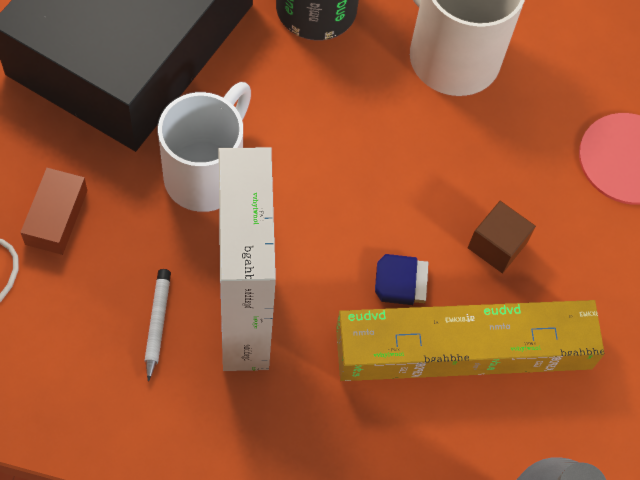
Query: is the pen near [157, 321] closer than 240 centimetres to the camera
(Y/N)
Result: Y
Query: depth from camera for the block near [501, 236]
No need to be exact.
Result: 99 centimetres
Query: How far from the camera would you say the box near [468, 340] is? No need to be exact.
Result: 95 centimetres
